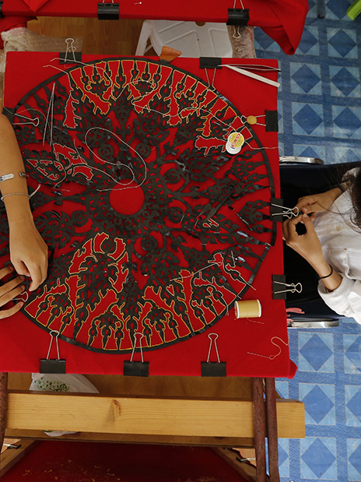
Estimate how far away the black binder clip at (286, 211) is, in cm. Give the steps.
Opposite edges: (270, 212), (299, 212)
Actual span ≈ 8.1 cm
Apparent span = 299 - 270 = 29 px
Focal length ≈ 400 px
Depth = focal length × actual span / apparent span = 400 × 8.1 / 29 = 111.7 cm
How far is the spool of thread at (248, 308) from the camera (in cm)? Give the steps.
Opposite edges: (234, 308), (261, 308)
Actual span ≈ 7.0 cm
Apparent span = 261 - 234 = 27 px
Depth = focal length × actual span / apparent span = 400 × 7.0 / 27 = 103.7 cm
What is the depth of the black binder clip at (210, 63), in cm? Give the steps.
Opposite edges: (199, 62), (221, 62)
Actual span ≈ 6.6 cm
Apparent span = 221 - 199 = 22 px
Depth = focal length × actual span / apparent span = 400 × 6.6 / 22 = 120.0 cm
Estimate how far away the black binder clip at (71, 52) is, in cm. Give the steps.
Opposite edges: (70, 37), (70, 63)
Actual span ≈ 7.7 cm
Apparent span = 63 - 37 = 26 px
Depth = focal length × actual span / apparent span = 400 × 7.7 / 26 = 118.5 cm
